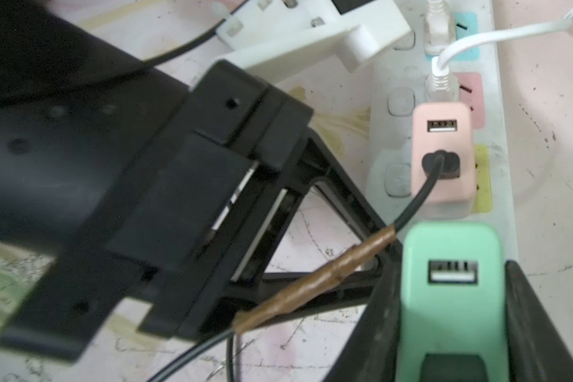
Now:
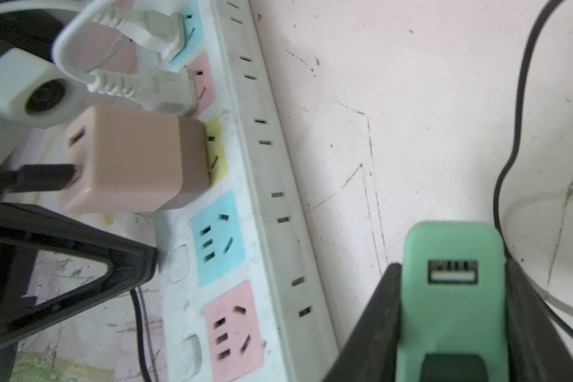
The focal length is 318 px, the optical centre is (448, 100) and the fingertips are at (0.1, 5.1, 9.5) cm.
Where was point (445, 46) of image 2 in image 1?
out of view
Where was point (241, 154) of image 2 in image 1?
[511, 202]
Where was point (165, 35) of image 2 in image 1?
[451, 36]
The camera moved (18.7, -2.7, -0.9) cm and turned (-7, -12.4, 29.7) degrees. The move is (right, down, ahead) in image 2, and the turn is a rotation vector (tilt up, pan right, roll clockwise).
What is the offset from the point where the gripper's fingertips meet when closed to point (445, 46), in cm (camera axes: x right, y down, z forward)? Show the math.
Same point in image 1: out of view, so can't triangulate
Estimated depth ≈ 16.6 cm
Right of the camera ≈ -0.1 cm
Down from the camera ≈ -2.6 cm
From the fingertips = (right, down, depth) - fingertips = (-0.1, -2.6, 16.6) - (0.1, 5.1, 9.5) = (-0.2, -7.7, 7.1) cm
Would closing now pinch that exact spot? no
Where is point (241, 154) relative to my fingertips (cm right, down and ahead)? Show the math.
Same point in image 1: (511, 202)
Lens distortion: small
With the camera's turn undone = (511, 202) rotated by (7, 12.4, -29.7) degrees = (618, 104)
Disparity in x = 618 - 241 = 377 px
Pixels from centre = 618 - 448 = 170 px
Depth = (focal length * move right - pixels from centre * move ahead) / disparity = (318 * 18.7 - 170 * (-0.9)) / 377 = (5946.6 - (-153)) / 377 = 6099.6 / 377 = 16.2 cm
Right of the camera ≈ -10.6 cm
Down from the camera ≈ 2.6 cm
From the fingertips = (right, down, depth) - fingertips = (-10.6, 2.6, 16.2) - (0.1, 5.1, 9.5) = (-10.7, -2.5, 6.7) cm
Would closing now pinch that exact spot? no
